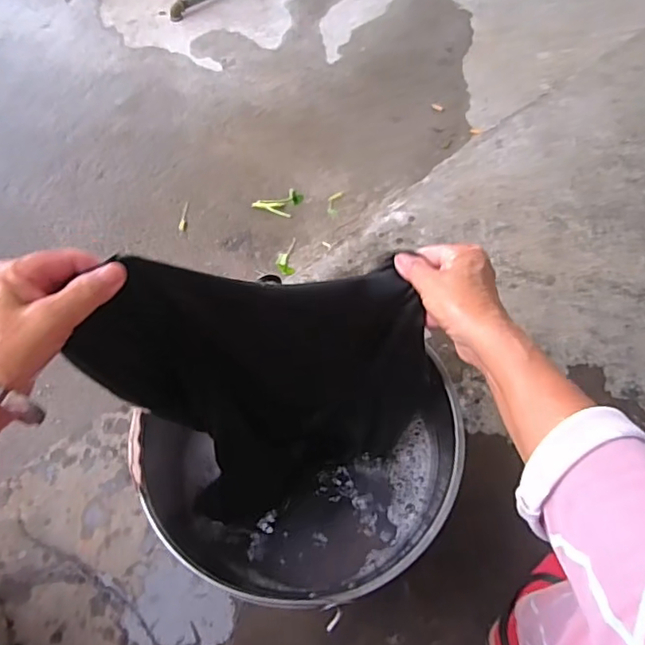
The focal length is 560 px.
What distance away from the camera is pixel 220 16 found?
5.191 feet

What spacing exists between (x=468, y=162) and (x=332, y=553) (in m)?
0.81

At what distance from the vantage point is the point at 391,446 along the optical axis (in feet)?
2.03

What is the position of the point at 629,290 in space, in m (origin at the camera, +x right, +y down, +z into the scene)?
(0.527, -0.055, 0.968)

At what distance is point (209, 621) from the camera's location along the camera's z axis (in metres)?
0.74

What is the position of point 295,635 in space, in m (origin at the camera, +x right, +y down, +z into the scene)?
(-0.035, 0.404, 0.729)

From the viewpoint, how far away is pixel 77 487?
2.723 ft

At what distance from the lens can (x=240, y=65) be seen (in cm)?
146.4

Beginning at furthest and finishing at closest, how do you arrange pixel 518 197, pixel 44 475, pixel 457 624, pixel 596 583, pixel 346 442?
pixel 518 197 > pixel 44 475 > pixel 457 624 > pixel 346 442 > pixel 596 583

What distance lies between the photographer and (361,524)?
0.62 m

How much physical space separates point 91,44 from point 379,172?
0.94m

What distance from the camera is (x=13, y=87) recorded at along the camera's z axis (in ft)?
4.82

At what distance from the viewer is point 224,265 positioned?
1.12 m

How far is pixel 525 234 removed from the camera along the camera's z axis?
1046 millimetres

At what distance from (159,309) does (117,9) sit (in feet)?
5.40

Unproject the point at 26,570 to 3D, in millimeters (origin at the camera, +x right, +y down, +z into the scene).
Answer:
(-411, 344, 783)

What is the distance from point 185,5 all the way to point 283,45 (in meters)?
0.35

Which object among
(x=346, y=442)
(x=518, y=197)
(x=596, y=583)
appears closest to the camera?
(x=596, y=583)

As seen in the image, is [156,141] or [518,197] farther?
[156,141]

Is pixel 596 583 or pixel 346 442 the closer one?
pixel 596 583

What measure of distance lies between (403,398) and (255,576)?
0.809 ft

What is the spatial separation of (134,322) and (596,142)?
108.8cm

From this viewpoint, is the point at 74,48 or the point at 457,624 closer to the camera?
the point at 457,624
